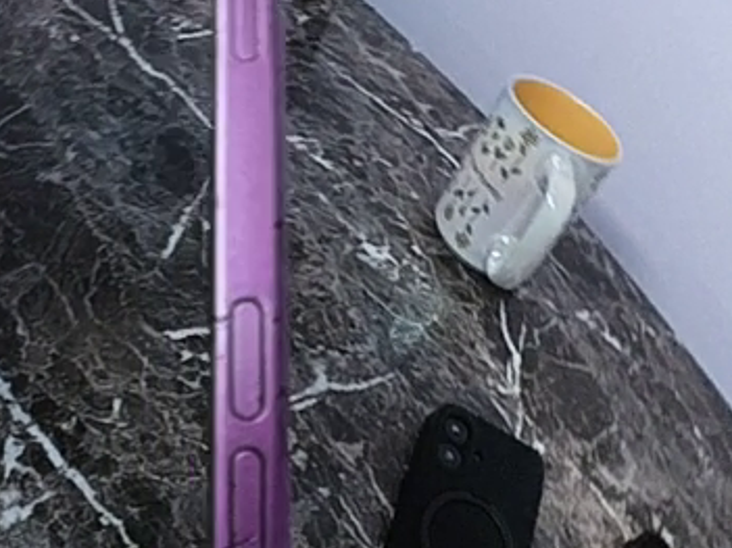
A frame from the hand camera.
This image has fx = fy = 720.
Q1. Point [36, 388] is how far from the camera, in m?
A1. ~0.300 m

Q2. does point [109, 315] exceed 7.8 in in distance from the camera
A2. yep

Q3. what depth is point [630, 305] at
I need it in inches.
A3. ~22.0 in

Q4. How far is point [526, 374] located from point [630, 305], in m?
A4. ~0.163 m

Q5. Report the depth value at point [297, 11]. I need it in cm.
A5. ~67.9 cm

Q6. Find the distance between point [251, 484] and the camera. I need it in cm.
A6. ~6.4 cm

